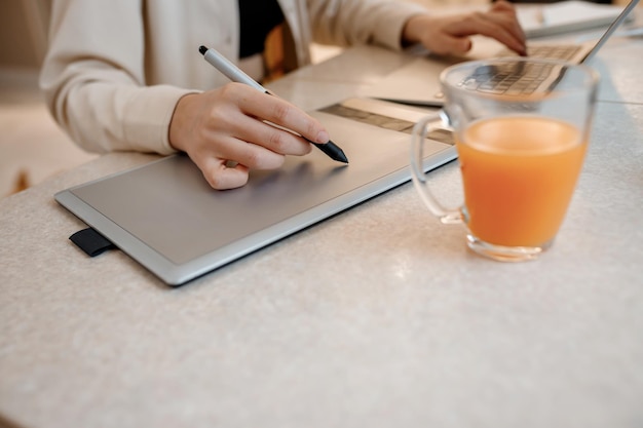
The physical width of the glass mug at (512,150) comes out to 109 mm.
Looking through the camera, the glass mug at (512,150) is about 473 mm away.
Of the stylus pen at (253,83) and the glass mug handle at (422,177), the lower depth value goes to the glass mug handle.
